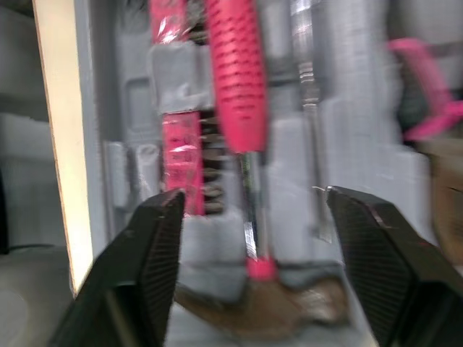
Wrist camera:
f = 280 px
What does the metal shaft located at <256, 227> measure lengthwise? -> 0.05 meters
